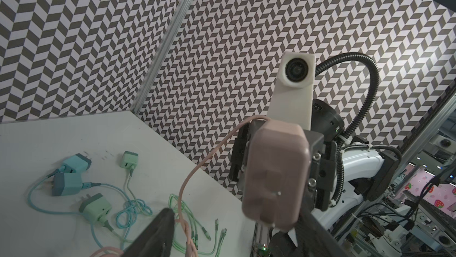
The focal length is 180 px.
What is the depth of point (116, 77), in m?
0.707
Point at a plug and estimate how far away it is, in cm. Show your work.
Pixel: (95, 207)
Edges: (86, 199), (106, 215)
Size in the image = √((106 − 86)² + (215 − 199)²) = 26 px
True size ≈ 5.3 cm
Depth = focal length × true size / size in the image = 180 × 5.3 / 26 = 36.7 cm
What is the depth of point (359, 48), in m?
0.675
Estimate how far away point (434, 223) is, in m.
0.494
